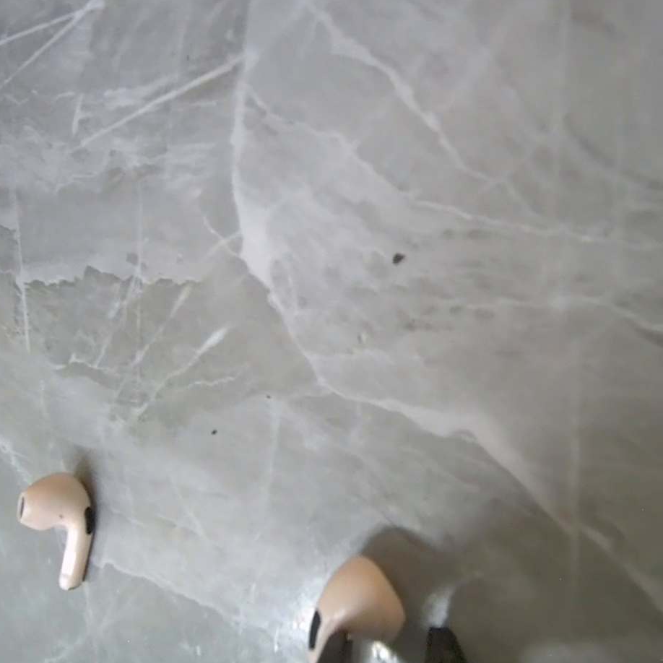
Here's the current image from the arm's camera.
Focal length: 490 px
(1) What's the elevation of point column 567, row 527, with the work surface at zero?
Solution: ~0.0 cm.
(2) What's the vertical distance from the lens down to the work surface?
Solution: ~9.3 cm.
